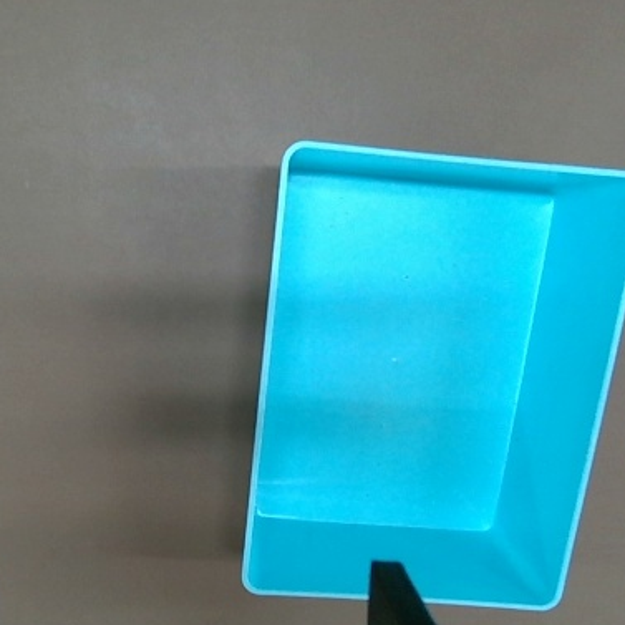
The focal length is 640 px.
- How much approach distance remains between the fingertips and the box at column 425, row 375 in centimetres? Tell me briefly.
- That'd be 37.5 centimetres.
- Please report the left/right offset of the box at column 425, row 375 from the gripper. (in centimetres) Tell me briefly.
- From here, 17.9 centimetres to the right.
